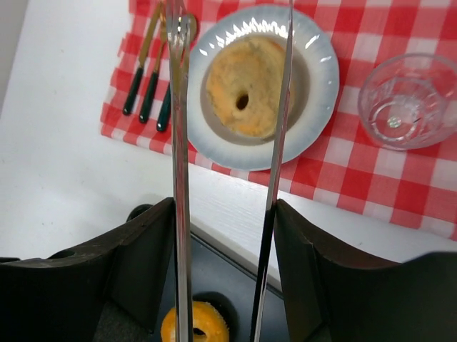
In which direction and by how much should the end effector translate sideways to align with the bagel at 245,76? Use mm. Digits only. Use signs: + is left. -16
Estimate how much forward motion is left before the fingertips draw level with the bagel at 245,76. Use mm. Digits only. 195
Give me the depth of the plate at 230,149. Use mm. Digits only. 354
